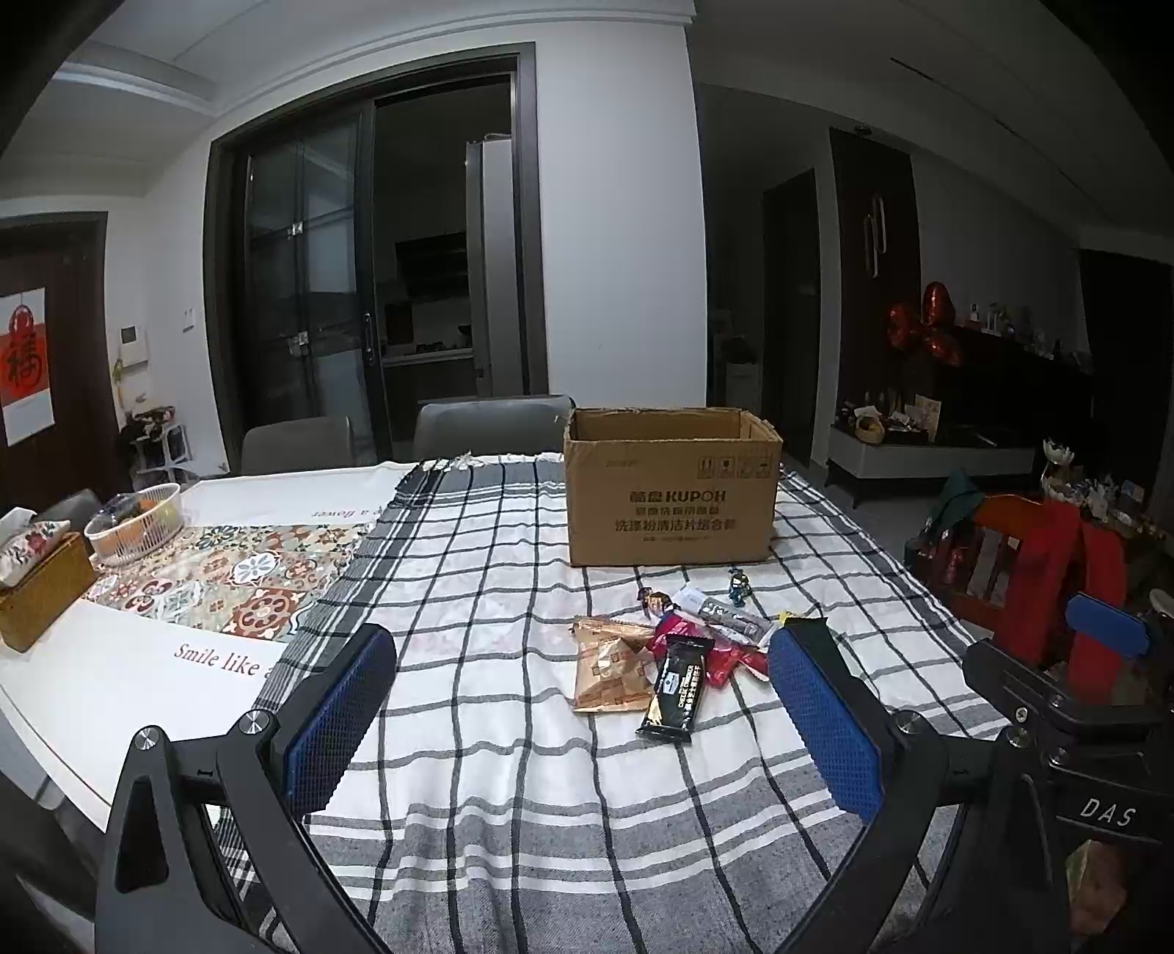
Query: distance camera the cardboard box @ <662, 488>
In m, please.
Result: roughly 0.463 metres
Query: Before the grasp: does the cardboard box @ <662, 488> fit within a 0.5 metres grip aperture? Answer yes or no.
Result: yes
